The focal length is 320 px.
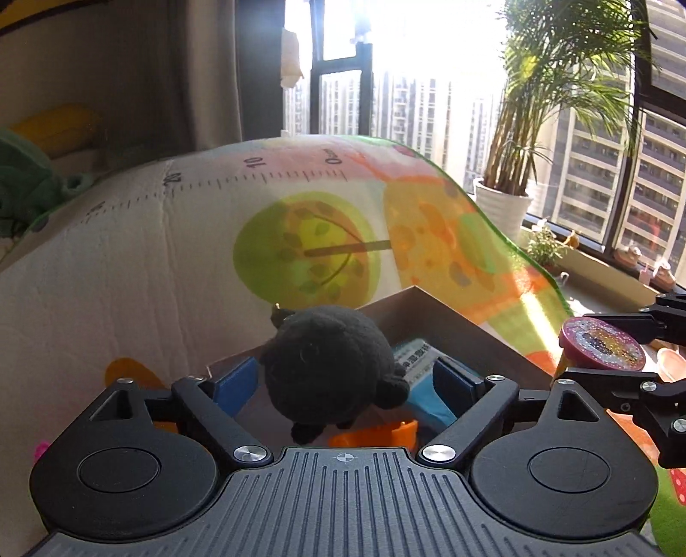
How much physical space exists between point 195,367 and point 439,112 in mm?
2304

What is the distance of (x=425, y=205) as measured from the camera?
16.90 inches

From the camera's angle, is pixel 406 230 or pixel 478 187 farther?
pixel 478 187

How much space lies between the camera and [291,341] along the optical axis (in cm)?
12.3

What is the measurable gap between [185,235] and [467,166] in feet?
7.046

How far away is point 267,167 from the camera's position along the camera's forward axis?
34.4 cm

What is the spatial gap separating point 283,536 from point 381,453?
30 millimetres

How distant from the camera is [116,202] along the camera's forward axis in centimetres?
27.4

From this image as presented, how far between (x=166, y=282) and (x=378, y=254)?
0.226 meters

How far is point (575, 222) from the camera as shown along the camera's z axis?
5.036 feet

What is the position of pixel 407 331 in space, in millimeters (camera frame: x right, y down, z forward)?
(59, 46, 293)

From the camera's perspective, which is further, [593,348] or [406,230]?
[406,230]

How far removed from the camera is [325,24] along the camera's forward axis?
223.3 centimetres

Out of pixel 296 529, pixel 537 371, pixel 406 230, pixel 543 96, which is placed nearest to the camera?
pixel 296 529

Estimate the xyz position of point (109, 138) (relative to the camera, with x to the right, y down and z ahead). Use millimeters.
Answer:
(-604, -372, 598)

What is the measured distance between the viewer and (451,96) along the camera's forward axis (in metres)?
1.844

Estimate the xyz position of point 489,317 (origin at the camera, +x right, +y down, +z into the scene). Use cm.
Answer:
(19.2, 4.6, 39.2)

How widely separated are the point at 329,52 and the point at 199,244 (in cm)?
293.5

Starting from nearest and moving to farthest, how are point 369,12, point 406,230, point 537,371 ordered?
point 537,371 < point 406,230 < point 369,12

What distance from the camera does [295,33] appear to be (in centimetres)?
104.1

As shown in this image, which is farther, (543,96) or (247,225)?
(543,96)

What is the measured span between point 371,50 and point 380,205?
7.764 ft

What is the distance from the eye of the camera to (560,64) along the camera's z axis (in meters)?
0.982
